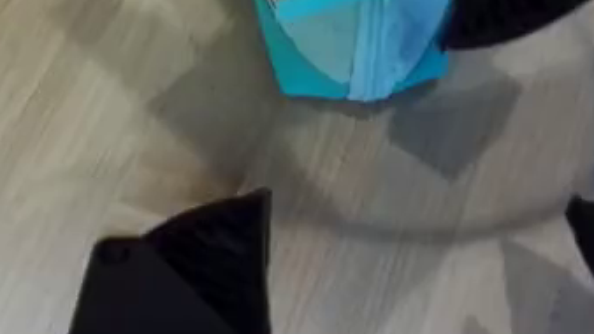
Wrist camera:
[request] Tell me how far into the scene pixel (533,43) sits, measured from the camera.
[A] 14.8 centimetres
[B] 30.8 centimetres
[reply] B
[request] Guess how far pixel (296,188) is from the lens.
[A] 99.2 centimetres
[B] 27.7 centimetres
[C] 14.6 centimetres
[D] 52.4 centimetres
[reply] B
[request] For this photo, is pixel (164,55) or pixel (14,326) closer to the camera?
[A] pixel (14,326)
[B] pixel (164,55)
[reply] A
[request] For this image, determine the depth of pixel (60,194).
[A] 16.0 centimetres
[B] 27.2 centimetres
[reply] B
[request] How far away from the viewer does pixel (257,2) sit?
[A] 28.8 centimetres
[B] 9.7 centimetres
[C] 16.7 centimetres
[D] 5.6 centimetres
[reply] A
[request] Check: pixel (550,292) nearer than 10 centimetres to camera?
[A] Yes
[B] No
[reply] B
[request] Based on this photo, what's the distance between pixel (533,43) and pixel (550,292)?
[A] 23.2 centimetres
[B] 11.9 centimetres
[reply] B
